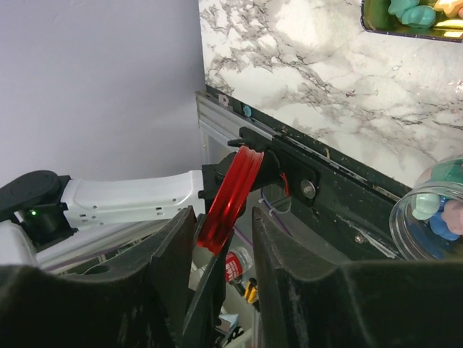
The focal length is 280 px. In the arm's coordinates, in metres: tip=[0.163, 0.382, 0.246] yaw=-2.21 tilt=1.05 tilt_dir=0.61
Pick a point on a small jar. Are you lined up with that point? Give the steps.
Small jar: pixel (427, 219)
Spot straight below the gripper: (451, 118)
Offset right in the picture ≈ 0.042 m, after correcting for the viewing angle (in raw pixels, the point is left of the landing spot)
Offset up in the picture ≈ -0.042 m
Picture right, in the arm's axes = (cos(yaw), sin(yaw)) = (cos(-2.21), sin(-2.21)) = (-0.597, -0.803)
Picture up, in the arm's axes = (-sin(yaw), cos(yaw)) = (0.803, -0.597)
Move = offset right × picture right + offset up × picture up = 0.042 × (-0.597, -0.803) + (-0.042) × (0.803, -0.597) = (-0.059, -0.009) m
Target = tip + move = (0.163, 0.382) + (-0.059, -0.009) = (0.104, 0.373) m
Length of the move = √((-0.059)² + (-0.009)²) = 0.060 m
Lined up (within 0.02 m)? 0.060 ≥ 0.02, so no
